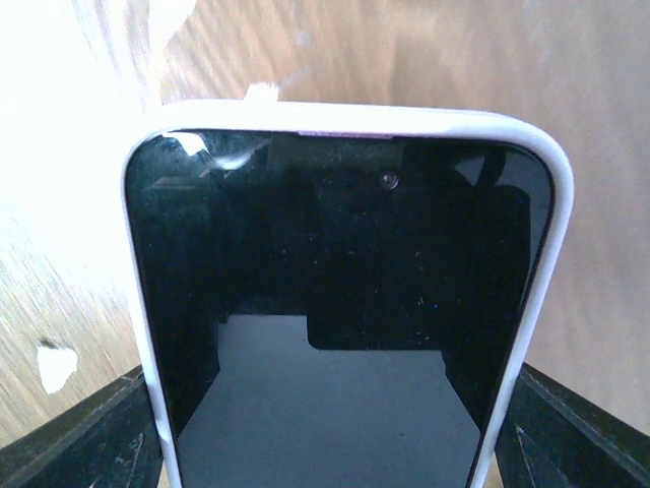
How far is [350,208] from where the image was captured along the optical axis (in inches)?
2.56

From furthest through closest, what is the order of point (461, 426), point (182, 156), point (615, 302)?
1. point (615, 302)
2. point (461, 426)
3. point (182, 156)

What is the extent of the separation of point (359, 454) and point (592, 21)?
137 mm

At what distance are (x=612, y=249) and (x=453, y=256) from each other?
10.5cm

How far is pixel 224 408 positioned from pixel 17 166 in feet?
0.31

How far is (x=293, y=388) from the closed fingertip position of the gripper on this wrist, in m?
0.02

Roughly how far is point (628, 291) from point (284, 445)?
134 mm

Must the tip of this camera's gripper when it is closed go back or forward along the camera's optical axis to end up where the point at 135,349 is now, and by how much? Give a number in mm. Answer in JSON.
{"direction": "forward", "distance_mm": 38}

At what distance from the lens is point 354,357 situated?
0.08 meters

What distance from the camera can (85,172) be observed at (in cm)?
11.7

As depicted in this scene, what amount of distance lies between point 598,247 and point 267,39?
0.422ft

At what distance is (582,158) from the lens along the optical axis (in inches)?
5.04

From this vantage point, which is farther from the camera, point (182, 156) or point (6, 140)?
point (6, 140)

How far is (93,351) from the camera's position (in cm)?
13.2

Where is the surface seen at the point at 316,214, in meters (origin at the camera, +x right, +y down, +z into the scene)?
(-0.002, -0.005, 0.065)

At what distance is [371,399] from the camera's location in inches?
3.16

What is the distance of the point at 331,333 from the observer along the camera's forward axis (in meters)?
0.07

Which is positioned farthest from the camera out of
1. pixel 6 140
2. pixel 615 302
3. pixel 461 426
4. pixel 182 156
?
pixel 615 302

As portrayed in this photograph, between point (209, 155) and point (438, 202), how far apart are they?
0.04m

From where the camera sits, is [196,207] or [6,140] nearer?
[196,207]

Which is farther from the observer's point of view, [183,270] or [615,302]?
[615,302]

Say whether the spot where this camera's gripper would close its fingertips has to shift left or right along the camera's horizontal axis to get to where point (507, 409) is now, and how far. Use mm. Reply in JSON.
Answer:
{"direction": "right", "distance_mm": 33}

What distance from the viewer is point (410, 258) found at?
0.225ft

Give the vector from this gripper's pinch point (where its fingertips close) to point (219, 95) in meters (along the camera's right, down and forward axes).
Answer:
(-0.031, -0.076, 0.019)

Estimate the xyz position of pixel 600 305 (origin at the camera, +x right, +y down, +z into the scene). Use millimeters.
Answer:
(100, 22, 144)

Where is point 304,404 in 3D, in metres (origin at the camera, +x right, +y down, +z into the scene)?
(-0.005, 0.032, 0.081)

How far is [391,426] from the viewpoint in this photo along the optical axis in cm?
8.3
